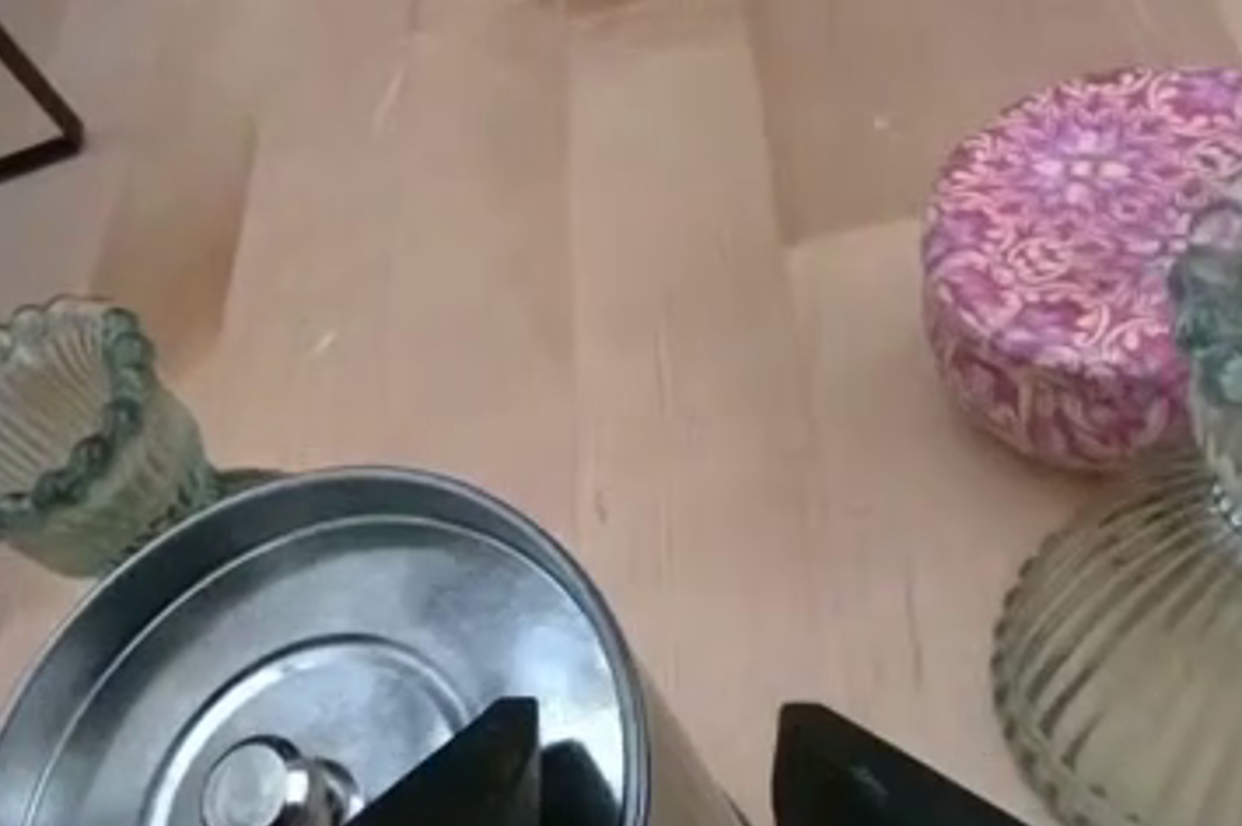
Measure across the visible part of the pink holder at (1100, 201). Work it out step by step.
Real size ≈ 5.8 cm
Edges: (997, 434), (1172, 72)
Apparent size = sqrt((1172 - 997)^2 + (434 - 72)^2) = 402 px
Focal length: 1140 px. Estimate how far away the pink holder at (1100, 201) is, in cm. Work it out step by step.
Distance from the camera = focal length * real size / apparent size = 1140 * 5.8 / 402 = 16.4 cm
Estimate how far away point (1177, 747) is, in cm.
15.1
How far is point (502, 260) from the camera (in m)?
0.248
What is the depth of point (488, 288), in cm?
24.6
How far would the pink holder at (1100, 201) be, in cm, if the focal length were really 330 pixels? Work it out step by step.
Distance from the camera = focal length * real size / apparent size = 330 * 5.8 / 402 = 4.8 cm
